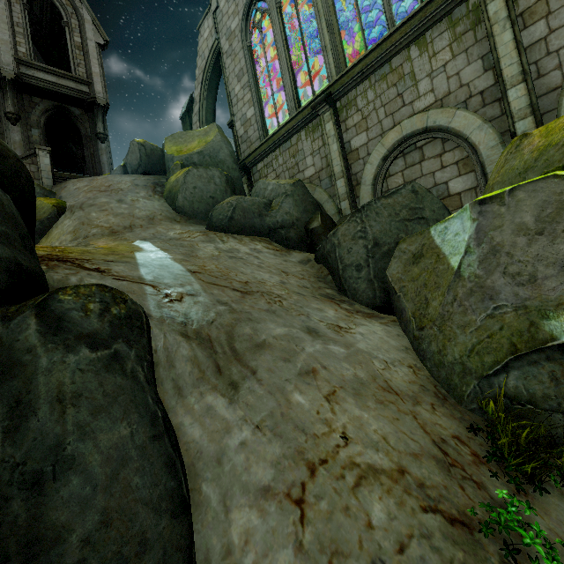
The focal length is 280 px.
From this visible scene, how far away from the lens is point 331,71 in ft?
33.8

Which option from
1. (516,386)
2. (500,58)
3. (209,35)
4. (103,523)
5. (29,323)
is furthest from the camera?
(209,35)

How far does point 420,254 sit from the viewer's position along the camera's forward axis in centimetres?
435

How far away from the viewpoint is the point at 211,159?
1282 cm

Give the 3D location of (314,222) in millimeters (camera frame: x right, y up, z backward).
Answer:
(1068, 1974, -9359)

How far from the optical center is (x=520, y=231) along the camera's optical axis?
3189 mm

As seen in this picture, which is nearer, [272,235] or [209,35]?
[272,235]

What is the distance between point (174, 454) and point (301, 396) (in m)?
1.39

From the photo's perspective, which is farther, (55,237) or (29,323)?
(55,237)

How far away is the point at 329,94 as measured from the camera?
9.78 metres

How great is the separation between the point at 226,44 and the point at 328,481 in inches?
754

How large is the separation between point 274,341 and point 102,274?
2424mm

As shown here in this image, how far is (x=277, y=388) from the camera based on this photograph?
9.26 ft

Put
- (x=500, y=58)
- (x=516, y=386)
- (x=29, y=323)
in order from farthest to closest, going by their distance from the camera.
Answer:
(x=500, y=58) → (x=516, y=386) → (x=29, y=323)

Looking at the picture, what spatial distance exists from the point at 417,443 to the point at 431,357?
4.44ft

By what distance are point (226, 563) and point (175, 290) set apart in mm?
2902

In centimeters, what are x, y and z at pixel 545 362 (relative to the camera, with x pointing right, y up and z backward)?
(262, -80, -280)

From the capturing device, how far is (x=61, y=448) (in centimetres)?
132

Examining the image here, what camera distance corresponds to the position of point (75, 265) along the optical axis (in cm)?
379

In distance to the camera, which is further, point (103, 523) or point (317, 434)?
point (317, 434)

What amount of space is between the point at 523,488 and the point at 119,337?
10.4 ft

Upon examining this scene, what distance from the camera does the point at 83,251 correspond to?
4.75m

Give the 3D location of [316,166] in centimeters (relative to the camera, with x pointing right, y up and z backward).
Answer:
(136, 453, -1102)
